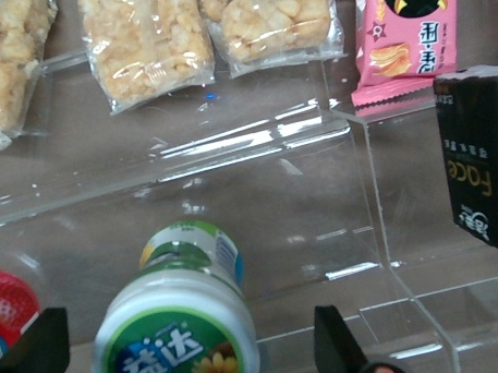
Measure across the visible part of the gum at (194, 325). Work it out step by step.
Actual span ≈ 5.0 cm
Edges: (100, 325), (254, 325)
Span in pixels = 254 - 100 = 154 px
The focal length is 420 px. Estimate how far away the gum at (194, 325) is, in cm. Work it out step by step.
Depth = focal length · actual span / span in pixels = 420 · 5.0 / 154 = 13.6 cm
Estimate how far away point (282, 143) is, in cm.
29.2
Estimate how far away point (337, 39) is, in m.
0.23
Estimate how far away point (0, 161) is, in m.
0.30
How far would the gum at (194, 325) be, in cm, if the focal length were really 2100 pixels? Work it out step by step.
Depth = focal length · actual span / span in pixels = 2100 · 5.0 / 154 = 68.2 cm
